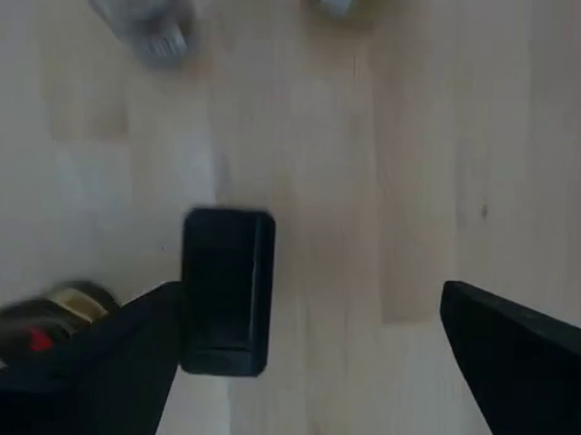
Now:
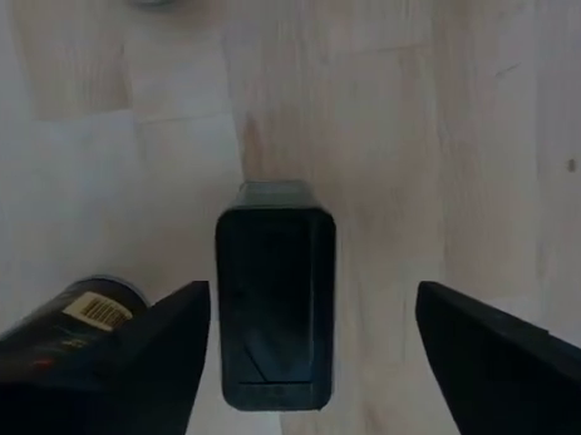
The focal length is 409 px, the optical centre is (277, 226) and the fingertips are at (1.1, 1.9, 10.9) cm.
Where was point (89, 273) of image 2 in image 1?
[75, 276]
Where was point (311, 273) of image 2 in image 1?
[253, 258]
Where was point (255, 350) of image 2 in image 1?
[206, 323]
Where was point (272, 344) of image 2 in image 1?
[220, 316]
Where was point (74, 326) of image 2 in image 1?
[59, 312]
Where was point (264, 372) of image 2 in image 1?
[212, 340]
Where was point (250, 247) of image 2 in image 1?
[207, 235]
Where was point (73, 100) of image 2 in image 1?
[81, 128]
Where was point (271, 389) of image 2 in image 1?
[217, 355]
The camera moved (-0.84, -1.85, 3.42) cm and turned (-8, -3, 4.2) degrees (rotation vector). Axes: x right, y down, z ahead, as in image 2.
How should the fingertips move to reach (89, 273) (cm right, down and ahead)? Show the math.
Match in image 1: (75, 276)
Lens distortion: small
Without the rotation = (75, 276) rotated by (8, 3, -4.2) degrees = (105, 232)
Shift in y = 232 - 273 = -41 px
Pixels from centre = 232 - 226 = 6 px
Depth = (focal length * move down - pixels from centre * move ahead) / shift = (409 * (-1.85) - 6 * 3.42) / (-41) = (-756.65 - 20.52) / (-41) = -777.17 / (-41) = 19.0 cm
Right of the camera = (x - centre x) * depth / focal length = (89 - 277) * 19.0 / 409 = -8.7 cm
Down from the camera = (y - centre y) * depth / focal length = (273 - 226) * 19.0 / 409 = 2.2 cm
Offset = (right, down, depth) - fingertips = (-8.7, 2.2, 19.0) - (1.1, 1.9, 10.9) = (-9.8, 0.3, 8.1) cm
Between the fingers? no
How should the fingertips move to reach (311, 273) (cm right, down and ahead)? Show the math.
Match in image 1: (253, 258)
Lens distortion: small
Without the rotation = (253, 258) rotated by (8, 3, -4.2) degrees = (275, 202)
Shift in y = 202 - 273 = -71 px
Pixels from centre = 202 - 226 = -24 px
Depth = (focal length * move down - pixels from centre * move ahead) / shift = (409 * (-1.85) - (-24) * 3.42) / (-71) = (-756.65 - (-82.08)) / (-71) = -674.57 / (-71) = 9.5 cm
Right of the camera = (x - centre x) * depth / focal length = (311 - 277) * 9.5 / 409 = 0.8 cm
Down from the camera = (y - centre y) * depth / focal length = (273 - 226) * 9.5 / 409 = 1.1 cm
Offset = (right, down, depth) - fingertips = (0.8, 1.1, 9.5) - (1.1, 1.9, 10.9) = (-0.3, -0.8, -1.4) cm
Between the fingers? maybe
